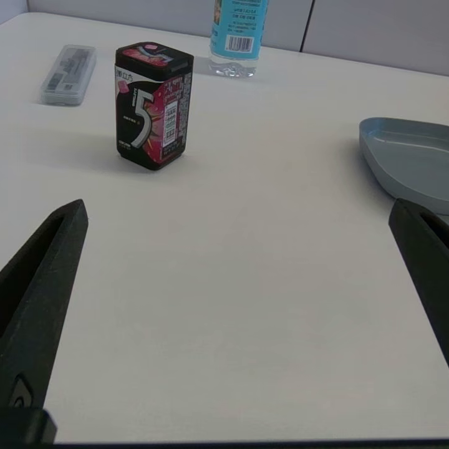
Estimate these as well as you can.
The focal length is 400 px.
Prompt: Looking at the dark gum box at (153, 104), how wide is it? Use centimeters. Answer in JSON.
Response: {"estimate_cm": 5.3}

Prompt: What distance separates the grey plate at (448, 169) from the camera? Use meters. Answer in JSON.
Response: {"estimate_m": 0.368}

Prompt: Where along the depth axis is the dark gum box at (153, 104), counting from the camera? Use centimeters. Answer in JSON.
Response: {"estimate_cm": 27.3}

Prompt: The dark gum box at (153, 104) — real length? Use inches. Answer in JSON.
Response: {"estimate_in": 3.5}

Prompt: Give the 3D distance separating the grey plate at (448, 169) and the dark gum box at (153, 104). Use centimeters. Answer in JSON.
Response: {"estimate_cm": 27.6}

